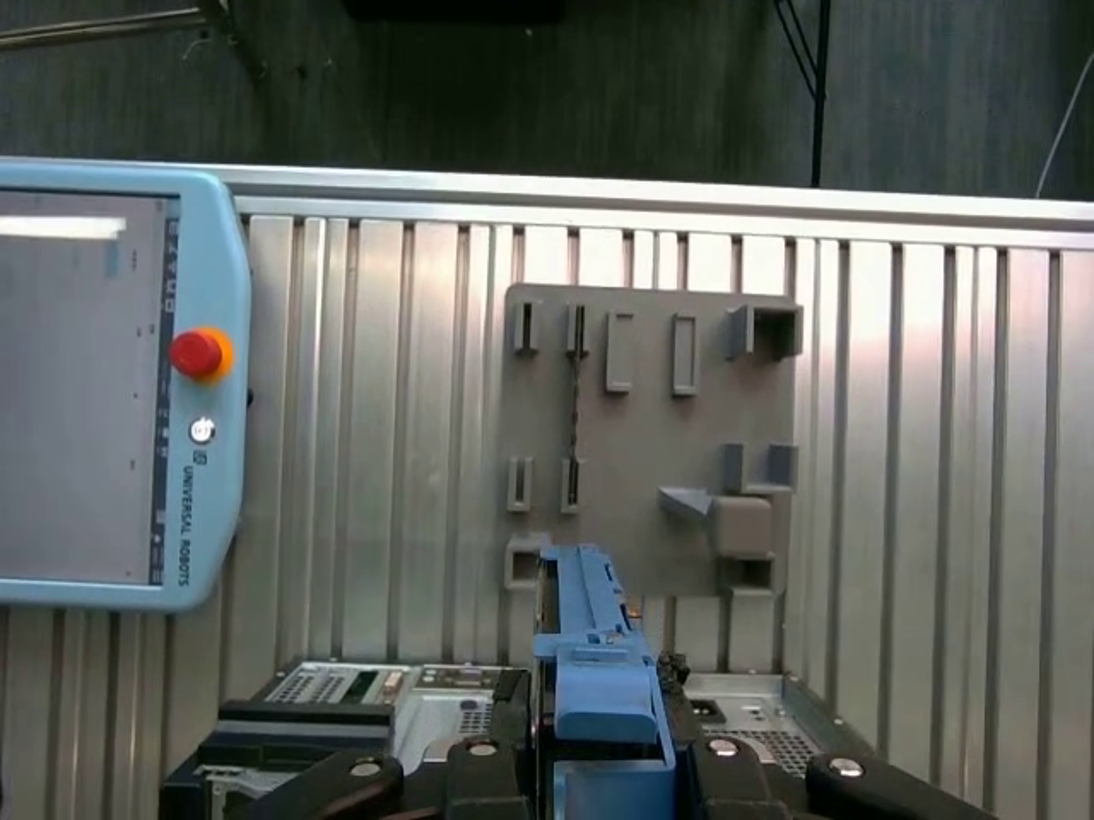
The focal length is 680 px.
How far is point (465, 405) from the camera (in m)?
0.48
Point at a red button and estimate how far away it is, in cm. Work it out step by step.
Position in the image: (195, 351)
Endpoints: (171, 346), (219, 362)
Apparent span = √((219 - 171)² + (362 - 346)²) = 51 px
True span ≈ 3.0 cm
Depth = focal length × true span / apparent span = 680 × 3.0 / 51 = 40.0 cm
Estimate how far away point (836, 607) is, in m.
0.49
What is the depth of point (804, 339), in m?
0.49
